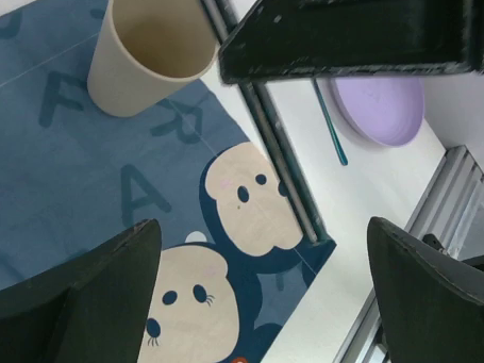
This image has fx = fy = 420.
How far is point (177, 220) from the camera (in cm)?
41.7
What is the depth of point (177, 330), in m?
0.395
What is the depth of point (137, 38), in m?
0.378
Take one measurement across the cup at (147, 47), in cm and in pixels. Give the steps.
Physical size ≈ 8.5 cm
Edges: (99, 33), (211, 66)
Size in the image = sqrt((211 - 99)^2 + (66 - 33)^2) = 117 px
